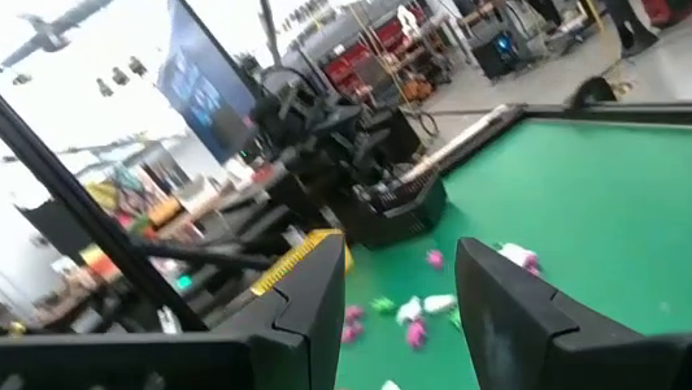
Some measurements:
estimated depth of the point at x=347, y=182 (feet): 2
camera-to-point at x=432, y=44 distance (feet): 14
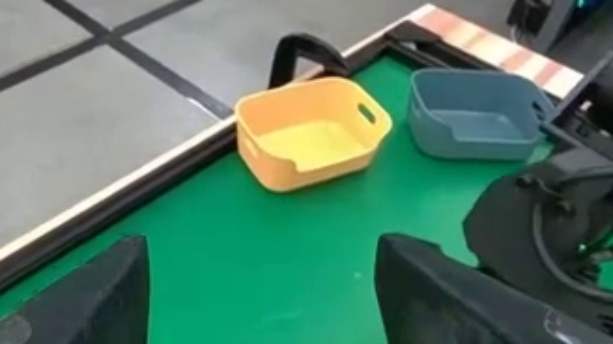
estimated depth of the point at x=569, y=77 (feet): 3
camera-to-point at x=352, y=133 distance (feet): 2
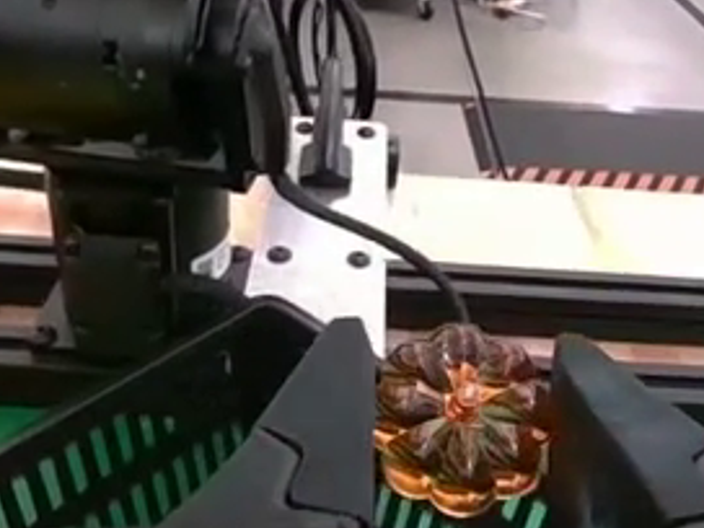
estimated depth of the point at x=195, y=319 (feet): 1
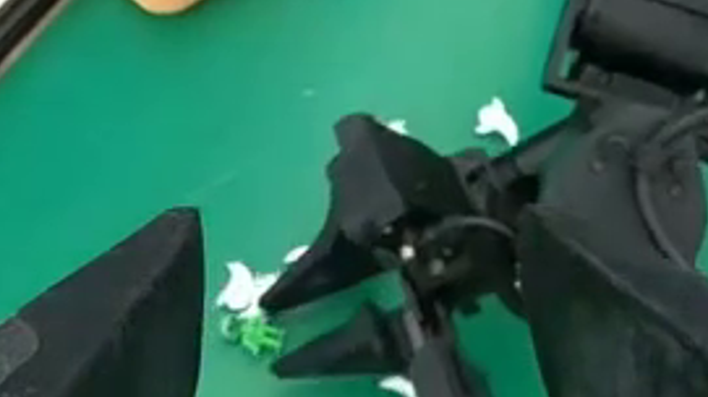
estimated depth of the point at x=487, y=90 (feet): 2
